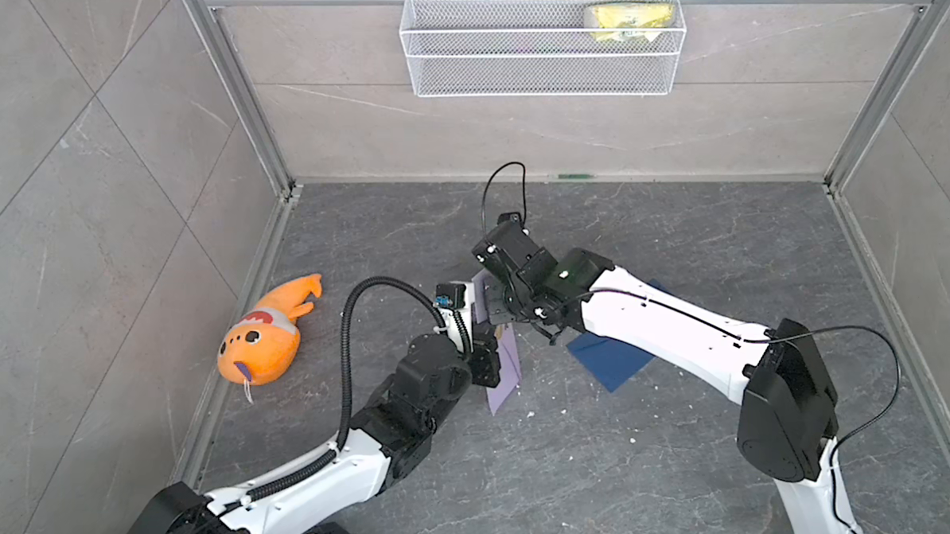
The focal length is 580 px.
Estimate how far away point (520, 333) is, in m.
1.00
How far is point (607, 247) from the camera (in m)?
1.12
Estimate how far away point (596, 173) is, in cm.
126.7
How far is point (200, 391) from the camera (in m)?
0.99
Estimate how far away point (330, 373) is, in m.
0.96
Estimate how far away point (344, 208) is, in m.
1.20
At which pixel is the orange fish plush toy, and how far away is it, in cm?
(258, 348), 88.3 cm
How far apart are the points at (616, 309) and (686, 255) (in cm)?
56.7
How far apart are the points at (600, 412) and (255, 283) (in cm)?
70.7
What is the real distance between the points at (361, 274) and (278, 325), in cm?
19.9
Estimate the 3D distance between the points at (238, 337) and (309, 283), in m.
0.15
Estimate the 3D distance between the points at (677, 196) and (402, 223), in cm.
56.8
